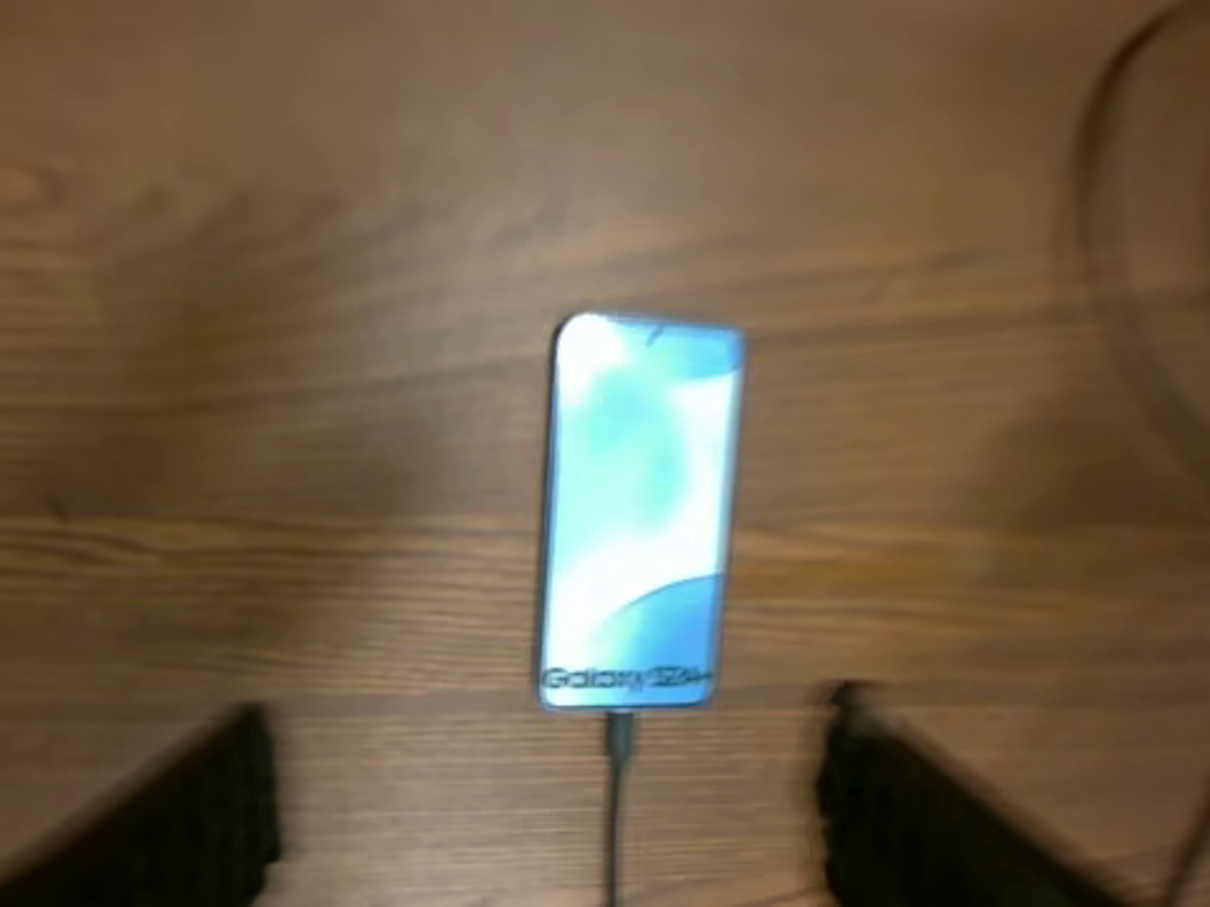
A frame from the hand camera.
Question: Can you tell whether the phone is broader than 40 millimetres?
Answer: yep

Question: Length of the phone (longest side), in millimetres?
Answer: 160

